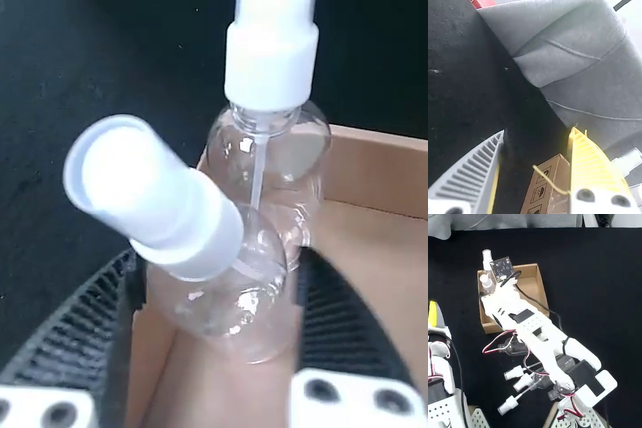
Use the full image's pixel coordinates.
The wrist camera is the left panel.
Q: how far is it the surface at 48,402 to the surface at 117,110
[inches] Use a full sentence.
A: The surface at 117,110 lies at a distance from the surface at 48,402 of about 8.5 inches.
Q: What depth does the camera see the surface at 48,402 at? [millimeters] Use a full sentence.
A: The distance from the camera to the surface at 48,402 is 75 millimeters.
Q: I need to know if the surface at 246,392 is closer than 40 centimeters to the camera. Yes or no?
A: yes
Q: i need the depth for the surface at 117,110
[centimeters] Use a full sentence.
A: The camera is separated from the surface at 117,110 by 26.1 centimeters.
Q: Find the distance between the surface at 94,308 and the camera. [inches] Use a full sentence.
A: The z-distance from the camera to the surface at 94,308 is 4.1 inches.
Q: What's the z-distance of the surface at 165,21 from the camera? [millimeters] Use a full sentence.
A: The surface at 165,21 lies at roughly 291 millimeters from the camera.
